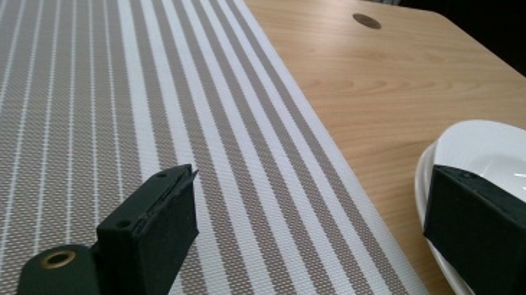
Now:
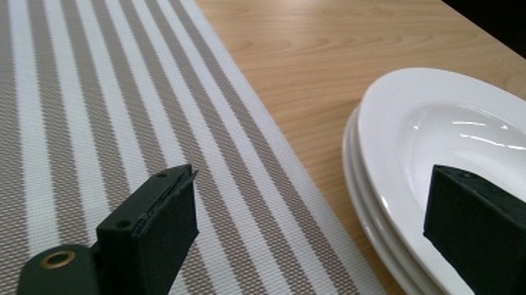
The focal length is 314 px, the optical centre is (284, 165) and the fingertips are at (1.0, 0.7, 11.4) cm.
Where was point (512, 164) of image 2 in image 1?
out of view
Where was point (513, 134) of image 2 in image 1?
out of view
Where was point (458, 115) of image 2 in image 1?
[521, 168]
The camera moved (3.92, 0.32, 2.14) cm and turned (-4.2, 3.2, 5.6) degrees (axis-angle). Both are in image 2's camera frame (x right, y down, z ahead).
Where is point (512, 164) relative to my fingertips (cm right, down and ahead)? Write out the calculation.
Same point in image 1: out of view, so can't triangulate
Estimated depth: about 23.3 cm
Right of the camera: about 17.1 cm
Down from the camera: about -0.1 cm
From the fingertips = (right, down, depth) - fingertips = (17.1, -0.1, 23.3) - (1.0, 0.7, 11.4) = (16.1, -0.8, 11.9) cm
If I closed now, would that point be between the fingertips? no
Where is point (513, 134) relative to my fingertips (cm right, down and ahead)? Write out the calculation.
Same point in image 1: out of view, so can't triangulate
Estimated depth: about 23.3 cm
Right of the camera: about 17.2 cm
Down from the camera: about -2.4 cm
From the fingertips = (right, down, depth) - fingertips = (17.2, -2.4, 23.3) - (1.0, 0.7, 11.4) = (16.2, -3.1, 11.9) cm
If I closed now, would that point be between the fingertips? no
